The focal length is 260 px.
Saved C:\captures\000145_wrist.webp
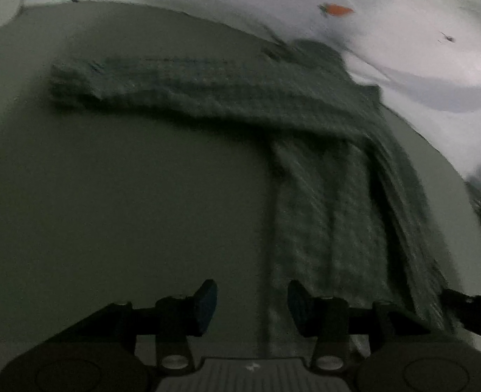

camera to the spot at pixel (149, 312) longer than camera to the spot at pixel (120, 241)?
no
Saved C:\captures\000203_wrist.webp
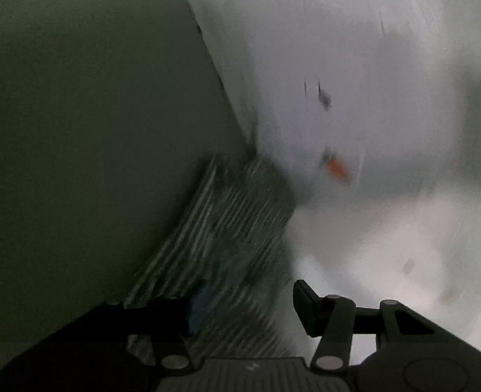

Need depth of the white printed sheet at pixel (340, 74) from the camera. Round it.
Along the camera's viewing axis, the white printed sheet at pixel (340, 74) is 14 inches out.
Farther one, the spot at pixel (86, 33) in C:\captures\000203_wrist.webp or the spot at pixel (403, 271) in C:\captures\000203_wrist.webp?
Between the spot at pixel (86, 33) in C:\captures\000203_wrist.webp and the spot at pixel (403, 271) in C:\captures\000203_wrist.webp, the more distant from the lens is the spot at pixel (403, 271) in C:\captures\000203_wrist.webp.
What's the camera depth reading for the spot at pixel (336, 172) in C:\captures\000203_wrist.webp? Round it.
The spot at pixel (336, 172) in C:\captures\000203_wrist.webp sits 18 inches from the camera.
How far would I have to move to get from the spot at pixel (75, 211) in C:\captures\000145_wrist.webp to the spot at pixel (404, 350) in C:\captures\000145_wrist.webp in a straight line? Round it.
The Euclidean distance from the spot at pixel (75, 211) in C:\captures\000145_wrist.webp to the spot at pixel (404, 350) in C:\captures\000145_wrist.webp measures 8 inches.
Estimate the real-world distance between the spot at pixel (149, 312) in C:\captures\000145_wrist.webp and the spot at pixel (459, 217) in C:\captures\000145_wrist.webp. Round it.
Taking depth into account, the spot at pixel (149, 312) in C:\captures\000145_wrist.webp and the spot at pixel (459, 217) in C:\captures\000145_wrist.webp are 25 inches apart.
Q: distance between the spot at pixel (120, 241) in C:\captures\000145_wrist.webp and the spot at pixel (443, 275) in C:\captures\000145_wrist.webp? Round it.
A string stretched from the spot at pixel (120, 241) in C:\captures\000145_wrist.webp to the spot at pixel (443, 275) in C:\captures\000145_wrist.webp would measure 16 inches.
